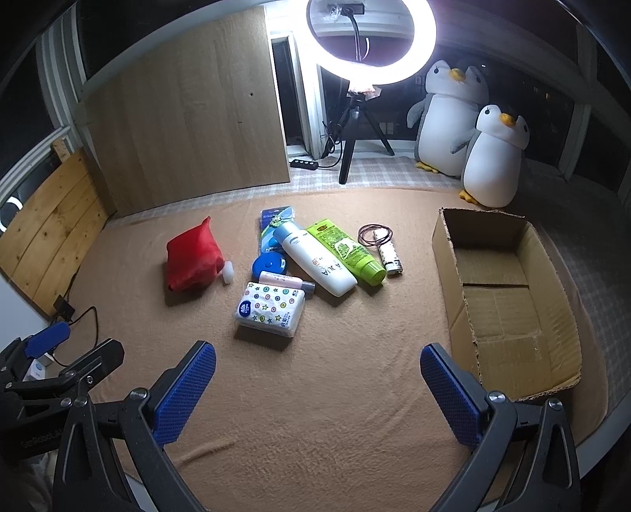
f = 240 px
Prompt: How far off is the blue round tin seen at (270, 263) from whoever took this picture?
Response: It's roughly 34.3 centimeters from the lens.

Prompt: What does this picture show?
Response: Two gripper arms with blue pads face a group of toiletries, a red pouch and an empty open box, with a lit ring light and two penguin plushies behind.

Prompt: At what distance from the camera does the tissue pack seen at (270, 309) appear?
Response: Roughly 27.8 centimeters from the viewpoint.

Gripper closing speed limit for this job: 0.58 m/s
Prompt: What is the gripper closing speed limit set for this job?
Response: The gripper closing speed limit is 0.58 m/s.

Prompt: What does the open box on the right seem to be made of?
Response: Brown cardboard

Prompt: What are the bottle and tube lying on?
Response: A tan cloth covering

